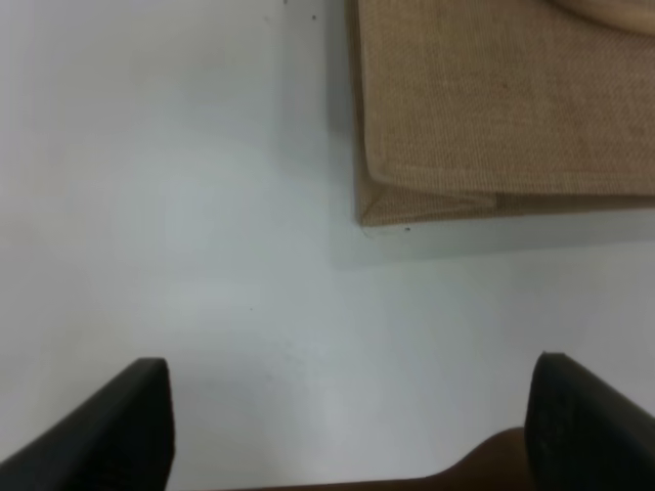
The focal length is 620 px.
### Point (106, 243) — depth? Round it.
around 39 centimeters

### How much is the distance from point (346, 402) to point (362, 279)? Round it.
around 7 centimeters

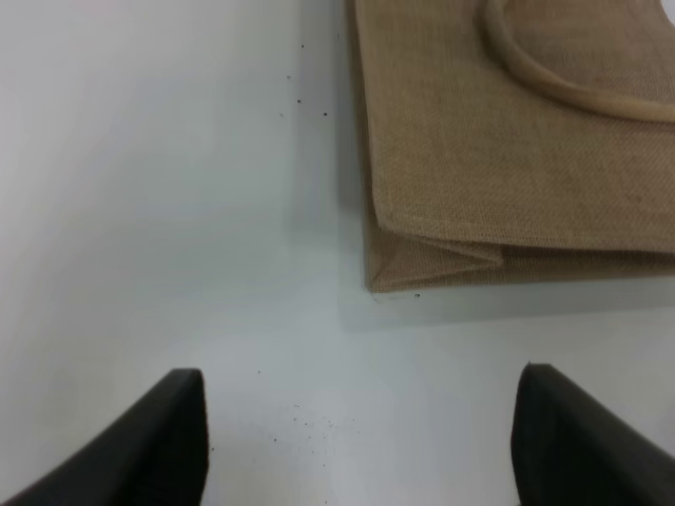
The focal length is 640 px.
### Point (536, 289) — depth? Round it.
around 41 centimeters

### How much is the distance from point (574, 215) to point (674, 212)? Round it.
around 7 centimeters

